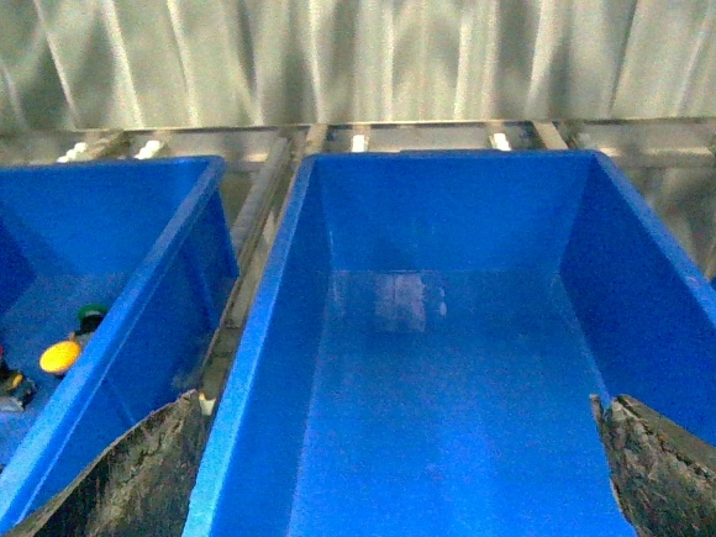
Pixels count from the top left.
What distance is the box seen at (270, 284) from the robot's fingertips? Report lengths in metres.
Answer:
0.336 metres.
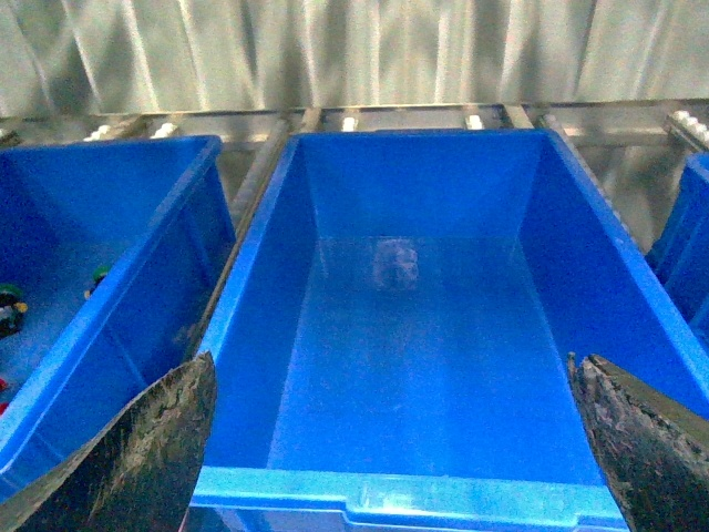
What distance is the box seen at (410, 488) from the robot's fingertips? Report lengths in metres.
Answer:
0.160 metres.
